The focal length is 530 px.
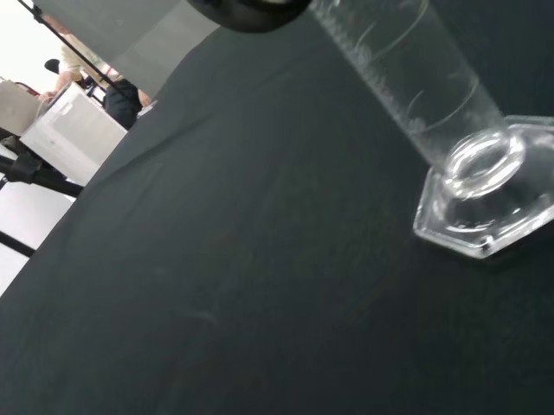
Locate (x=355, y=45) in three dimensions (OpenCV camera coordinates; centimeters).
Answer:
(2.2, -4.8, 15.8)

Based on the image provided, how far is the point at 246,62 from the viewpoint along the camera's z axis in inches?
23.13

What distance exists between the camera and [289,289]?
24.0cm

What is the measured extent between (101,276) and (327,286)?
0.275 meters

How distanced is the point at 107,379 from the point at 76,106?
2.665 m

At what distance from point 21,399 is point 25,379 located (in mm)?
21

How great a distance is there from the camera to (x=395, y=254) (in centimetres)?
20.6

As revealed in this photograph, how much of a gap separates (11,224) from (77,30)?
950mm

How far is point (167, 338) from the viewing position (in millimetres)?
289

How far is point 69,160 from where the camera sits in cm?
273.1

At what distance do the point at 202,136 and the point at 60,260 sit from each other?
21.2 cm

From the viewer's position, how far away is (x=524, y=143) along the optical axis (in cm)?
18.5

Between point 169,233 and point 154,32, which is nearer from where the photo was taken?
point 169,233

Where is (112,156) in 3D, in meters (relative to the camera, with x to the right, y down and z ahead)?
(-0.245, -0.076, 0.778)

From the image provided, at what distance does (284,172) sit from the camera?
1.074ft

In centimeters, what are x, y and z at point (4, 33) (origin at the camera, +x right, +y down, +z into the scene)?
(-315.7, -201.9, 612.9)

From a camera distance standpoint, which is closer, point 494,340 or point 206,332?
point 494,340

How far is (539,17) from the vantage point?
0.246 metres

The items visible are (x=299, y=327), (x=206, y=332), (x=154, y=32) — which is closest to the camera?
(x=299, y=327)

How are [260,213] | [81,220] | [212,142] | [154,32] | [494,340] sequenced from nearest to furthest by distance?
[494,340] → [260,213] → [212,142] → [81,220] → [154,32]

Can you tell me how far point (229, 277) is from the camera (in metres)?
0.286

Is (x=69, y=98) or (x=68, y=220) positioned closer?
(x=68, y=220)

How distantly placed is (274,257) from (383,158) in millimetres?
73
